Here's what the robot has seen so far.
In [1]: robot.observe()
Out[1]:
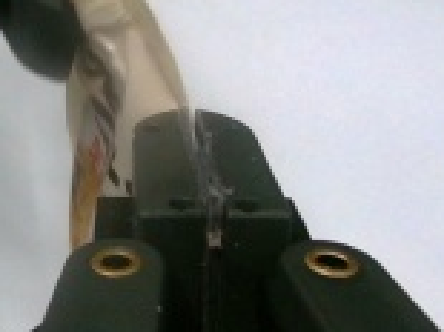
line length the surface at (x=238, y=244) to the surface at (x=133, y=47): 6.5 centimeters.
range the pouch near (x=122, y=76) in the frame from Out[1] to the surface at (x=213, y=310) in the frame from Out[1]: 6.4 centimeters.
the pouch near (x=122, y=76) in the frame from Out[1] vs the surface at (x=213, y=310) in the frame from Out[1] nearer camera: The surface at (x=213, y=310) in the frame from Out[1].
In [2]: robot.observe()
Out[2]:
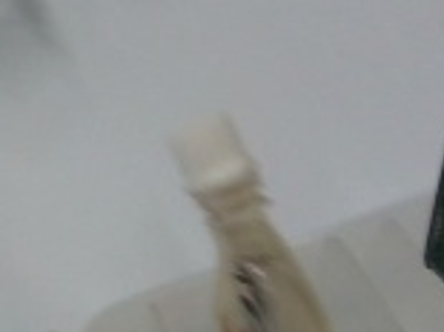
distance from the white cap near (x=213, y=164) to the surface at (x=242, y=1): 34.4 centimeters.
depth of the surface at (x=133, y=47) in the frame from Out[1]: 13.2 centimeters.
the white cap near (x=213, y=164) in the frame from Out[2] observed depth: 15.6 centimeters.
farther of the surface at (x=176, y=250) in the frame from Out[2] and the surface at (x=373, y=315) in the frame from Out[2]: The surface at (x=176, y=250) in the frame from Out[2].
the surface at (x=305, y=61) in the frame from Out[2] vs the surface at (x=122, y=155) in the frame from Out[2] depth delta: 5.9 centimeters.
